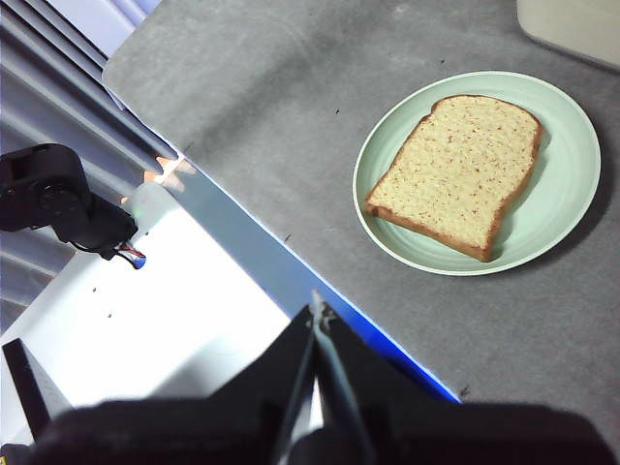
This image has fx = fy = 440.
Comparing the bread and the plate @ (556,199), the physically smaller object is the bread.
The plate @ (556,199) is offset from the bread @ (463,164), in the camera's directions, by 6.4 cm to the right, 3.2 cm down and 2.8 cm back.
